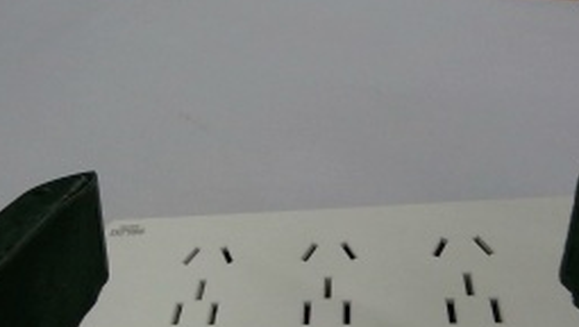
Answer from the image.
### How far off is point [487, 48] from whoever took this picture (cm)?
27.8 centimetres

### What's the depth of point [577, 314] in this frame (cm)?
13.9 centimetres

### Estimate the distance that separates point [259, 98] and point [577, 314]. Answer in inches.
7.6 inches

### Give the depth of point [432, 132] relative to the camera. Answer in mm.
238 millimetres

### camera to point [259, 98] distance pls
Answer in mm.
286 millimetres

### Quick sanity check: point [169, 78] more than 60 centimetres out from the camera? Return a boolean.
false

